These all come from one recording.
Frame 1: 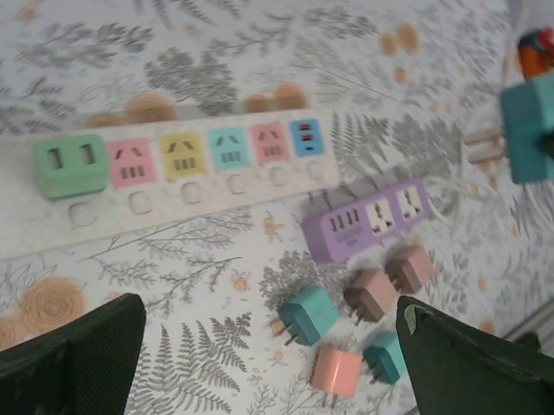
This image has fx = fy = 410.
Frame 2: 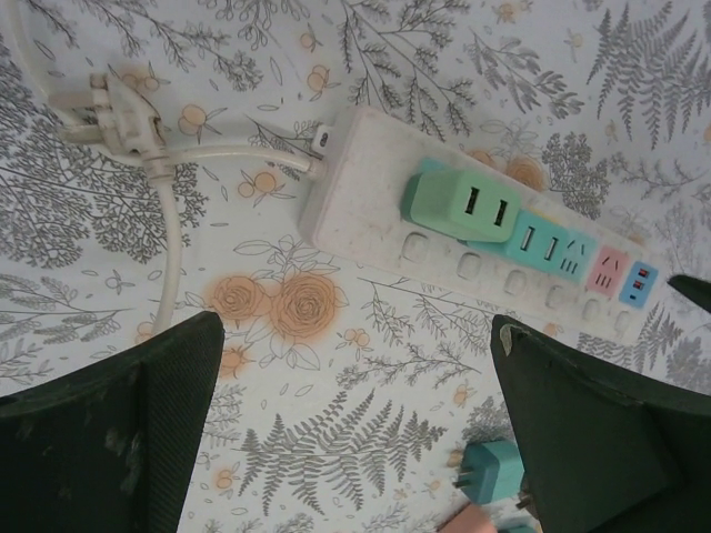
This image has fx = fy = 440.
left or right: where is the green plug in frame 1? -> Left.
